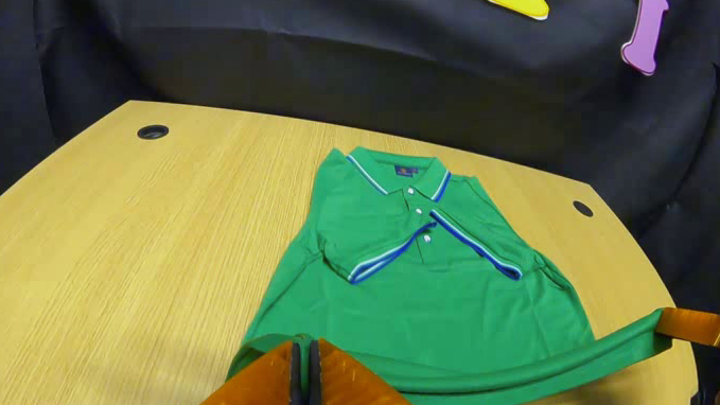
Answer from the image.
The spot at (x=384, y=88) or the spot at (x=163, y=344), farther from camera?

Of the two, the spot at (x=384, y=88) and the spot at (x=163, y=344), the farther is the spot at (x=384, y=88).

How far does the spot at (x=384, y=88) sit from the spot at (x=231, y=103) (cm)?

The straight-line distance between the spot at (x=231, y=103) and the spot at (x=384, y=88) is 29 cm.

Are the camera and the spot at (x=141, y=309) separated by more than 10 cm?

Yes.

The spot at (x=118, y=368) vs the spot at (x=516, y=335): is the first one nearer the camera?

Yes.

